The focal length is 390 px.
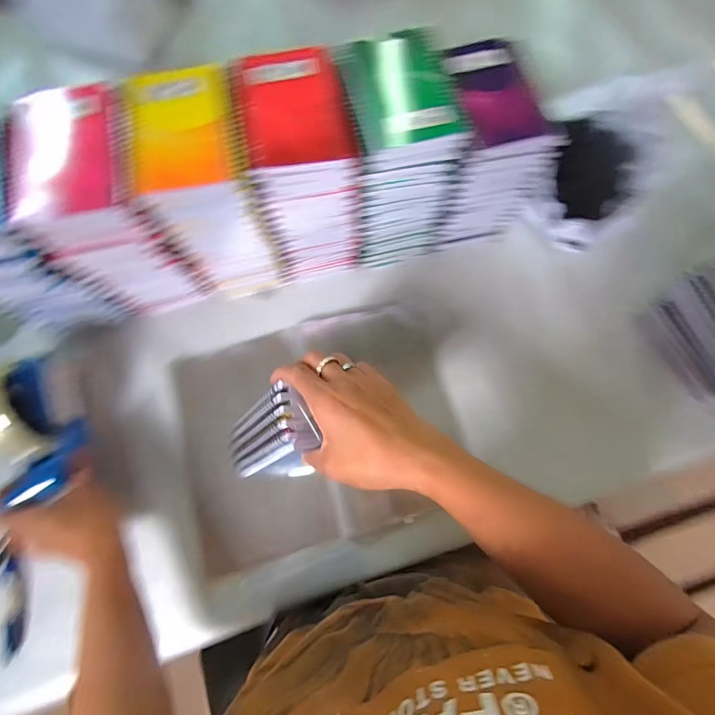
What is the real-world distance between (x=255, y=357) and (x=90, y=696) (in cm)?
34.6

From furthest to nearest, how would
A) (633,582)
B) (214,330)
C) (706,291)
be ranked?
(214,330) → (706,291) → (633,582)

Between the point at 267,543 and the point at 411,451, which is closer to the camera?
the point at 411,451

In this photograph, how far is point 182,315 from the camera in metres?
0.523

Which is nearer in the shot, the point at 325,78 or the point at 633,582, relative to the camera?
the point at 633,582

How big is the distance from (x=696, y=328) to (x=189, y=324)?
0.610 meters

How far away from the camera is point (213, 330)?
549 mm

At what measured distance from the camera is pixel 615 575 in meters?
0.243

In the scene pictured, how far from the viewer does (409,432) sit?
0.273m

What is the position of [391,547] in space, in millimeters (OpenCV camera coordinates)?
(37, 207, 428)

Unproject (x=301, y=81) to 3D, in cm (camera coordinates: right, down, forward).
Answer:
(-5.1, -25.1, 35.7)

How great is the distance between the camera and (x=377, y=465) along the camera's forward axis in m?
0.263

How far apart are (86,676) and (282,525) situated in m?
0.200

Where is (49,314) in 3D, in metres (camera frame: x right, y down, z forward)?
(-0.385, -0.054, 0.491)

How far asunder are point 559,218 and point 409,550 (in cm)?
42.4

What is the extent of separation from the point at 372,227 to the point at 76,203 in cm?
28.8

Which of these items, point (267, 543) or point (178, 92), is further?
point (267, 543)

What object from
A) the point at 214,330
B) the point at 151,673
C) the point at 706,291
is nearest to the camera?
the point at 151,673

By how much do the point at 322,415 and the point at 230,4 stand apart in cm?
70.7

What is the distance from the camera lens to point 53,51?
588 mm

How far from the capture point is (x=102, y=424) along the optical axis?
46.1cm

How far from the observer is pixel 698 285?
0.414 m

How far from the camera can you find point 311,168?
1.129 feet
